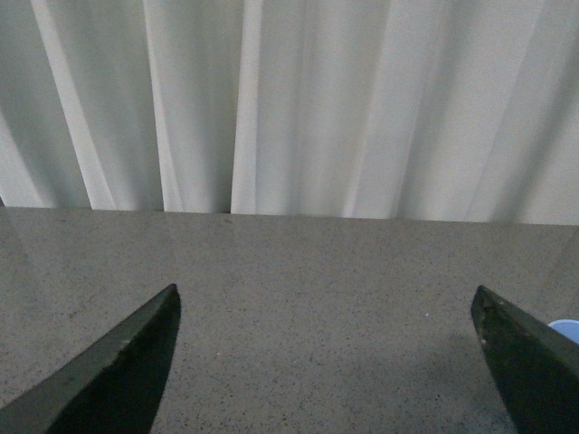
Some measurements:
The depth of the spot at pixel (148, 217) is sixty-six centimetres.
Measured from the camera, the spot at pixel (473, 25) is forty-nine centimetres away.
In this image, the depth of the spot at pixel (18, 202) is roughly sixty-seven centimetres.
The spot at pixel (409, 194) sits sixty-seven centimetres from the camera.
Going straight from the spot at pixel (18, 202) to the spot at pixel (246, 224) covers forty-three centimetres.
